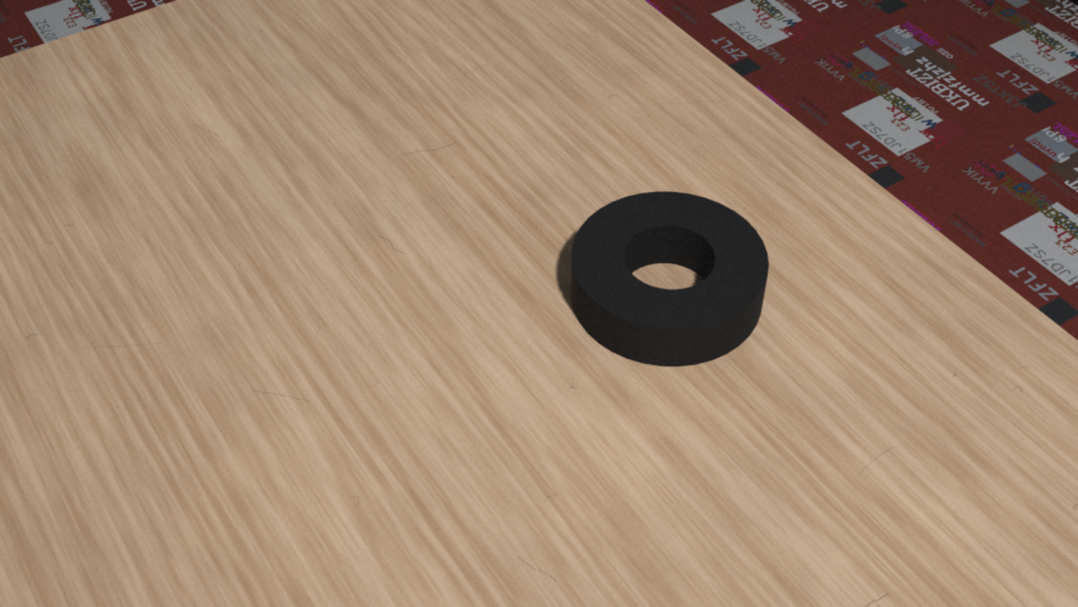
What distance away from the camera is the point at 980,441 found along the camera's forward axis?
16.34 inches

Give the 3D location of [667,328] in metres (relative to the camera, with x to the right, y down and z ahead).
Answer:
(0.043, 0.008, 0.424)

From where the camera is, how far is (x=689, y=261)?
46.8 centimetres

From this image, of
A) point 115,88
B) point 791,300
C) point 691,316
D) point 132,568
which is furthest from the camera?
point 115,88

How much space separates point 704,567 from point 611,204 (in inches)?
5.68

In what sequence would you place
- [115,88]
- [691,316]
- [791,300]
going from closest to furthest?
[691,316] → [791,300] → [115,88]

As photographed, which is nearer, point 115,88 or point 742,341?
point 742,341

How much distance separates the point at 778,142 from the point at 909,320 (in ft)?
0.34

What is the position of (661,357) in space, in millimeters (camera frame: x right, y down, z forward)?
(42, 18, 434)

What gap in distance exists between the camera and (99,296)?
462mm

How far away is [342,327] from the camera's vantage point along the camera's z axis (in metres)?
0.45

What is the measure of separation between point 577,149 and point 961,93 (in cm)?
121.2

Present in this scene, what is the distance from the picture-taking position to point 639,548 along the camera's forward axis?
388 mm

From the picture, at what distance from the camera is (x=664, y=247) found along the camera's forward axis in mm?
467

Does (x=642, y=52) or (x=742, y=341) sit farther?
(x=642, y=52)

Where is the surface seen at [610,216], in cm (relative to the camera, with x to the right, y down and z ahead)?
(2.6, -3.1, 46.2)

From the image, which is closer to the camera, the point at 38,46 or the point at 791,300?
the point at 791,300

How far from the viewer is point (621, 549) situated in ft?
1.27

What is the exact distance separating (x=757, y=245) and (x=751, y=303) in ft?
0.09

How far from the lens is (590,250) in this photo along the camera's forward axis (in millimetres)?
450

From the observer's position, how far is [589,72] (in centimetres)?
55.4

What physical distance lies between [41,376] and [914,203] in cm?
119.1

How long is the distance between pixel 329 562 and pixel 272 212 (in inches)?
6.37
